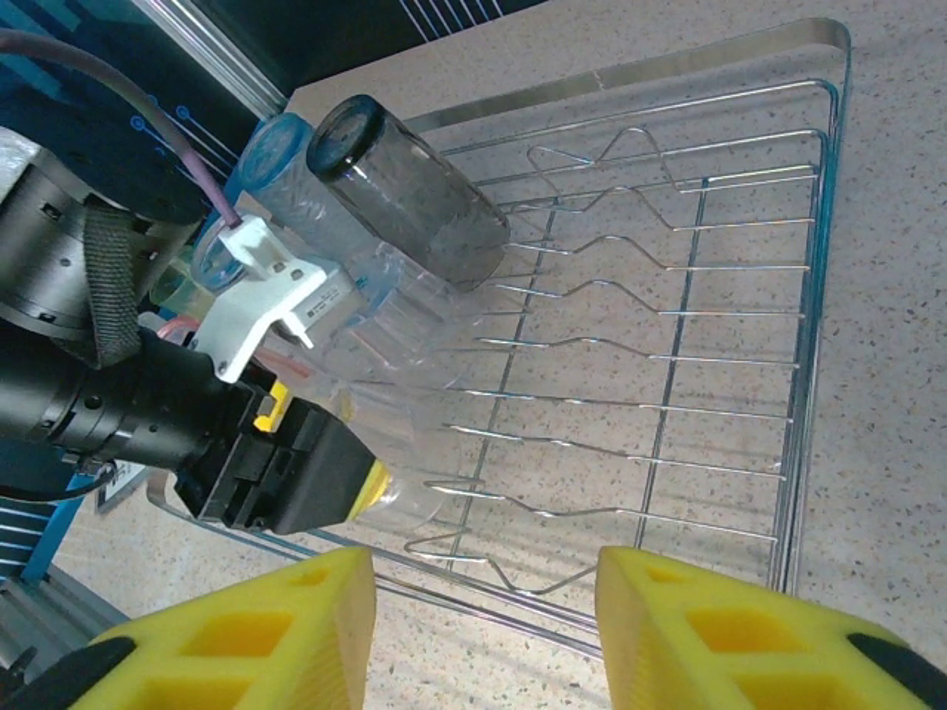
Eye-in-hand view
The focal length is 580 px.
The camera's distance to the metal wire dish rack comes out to 14 in.
